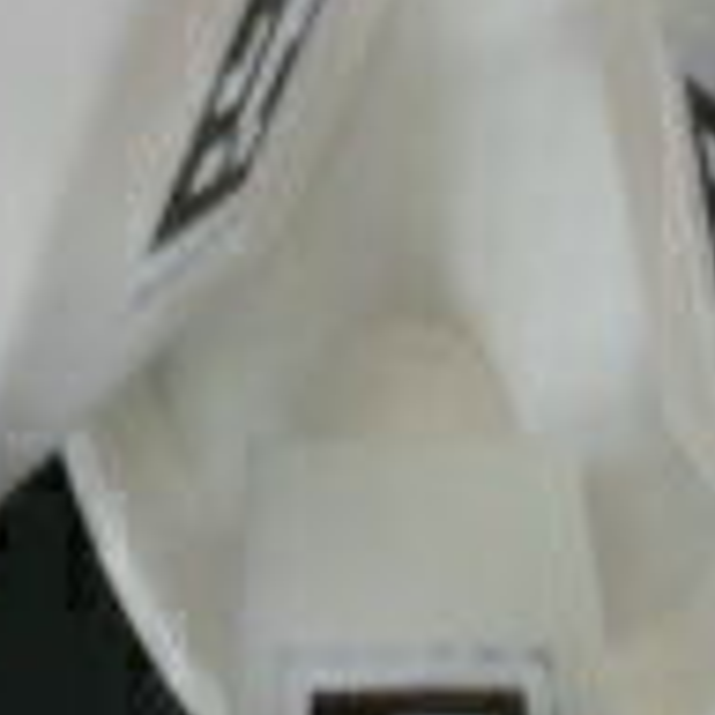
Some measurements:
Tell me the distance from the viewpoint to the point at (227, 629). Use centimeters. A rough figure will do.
15 cm or so.
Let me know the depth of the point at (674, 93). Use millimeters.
It's 99 mm away.
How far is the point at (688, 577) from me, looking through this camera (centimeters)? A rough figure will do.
That's 14 cm.
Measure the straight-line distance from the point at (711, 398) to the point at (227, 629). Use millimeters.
Roughly 64 mm.
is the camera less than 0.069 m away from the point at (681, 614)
No.
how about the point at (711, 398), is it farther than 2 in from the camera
Yes.
